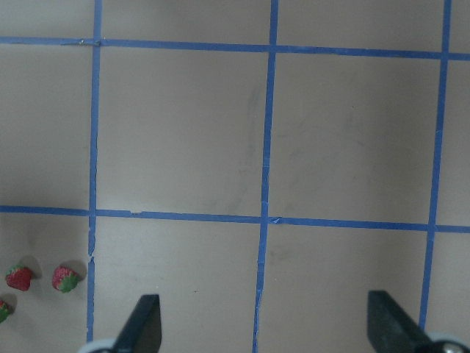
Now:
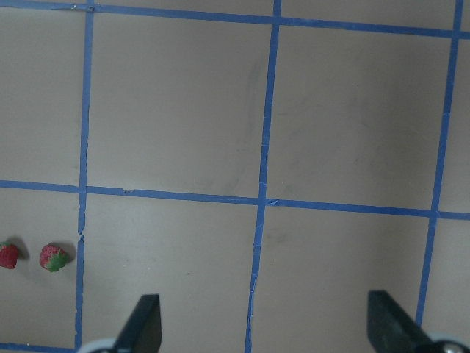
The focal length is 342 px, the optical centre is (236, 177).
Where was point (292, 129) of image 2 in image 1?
[291, 150]
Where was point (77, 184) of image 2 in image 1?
[87, 208]
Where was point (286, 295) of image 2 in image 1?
[291, 310]
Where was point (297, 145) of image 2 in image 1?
[296, 165]
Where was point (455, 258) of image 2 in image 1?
[454, 270]
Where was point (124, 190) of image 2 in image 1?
[132, 213]
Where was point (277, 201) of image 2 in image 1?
[279, 219]
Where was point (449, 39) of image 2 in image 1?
[439, 60]
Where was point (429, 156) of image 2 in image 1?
[425, 172]
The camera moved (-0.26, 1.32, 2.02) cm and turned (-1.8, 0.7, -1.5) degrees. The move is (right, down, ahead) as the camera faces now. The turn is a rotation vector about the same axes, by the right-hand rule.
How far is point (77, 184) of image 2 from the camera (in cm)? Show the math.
Match in image 1: (87, 208)
Lens distortion: small
With the camera's turn undone = (87, 208) rotated by (1.8, -0.7, 1.5) degrees = (82, 193)
Disparity in y = 193 - 184 = 9 px, too small to triangulate
Estimated depth: about 46.2 cm
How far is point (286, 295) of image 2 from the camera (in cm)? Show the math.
Match in image 1: (291, 310)
Lens distortion: small
With the camera's turn undone = (291, 310) rotated by (1.8, -0.7, 1.5) degrees = (283, 299)
Disparity in y = 299 - 295 = 4 px, too small to triangulate
Estimated depth: about 47.9 cm
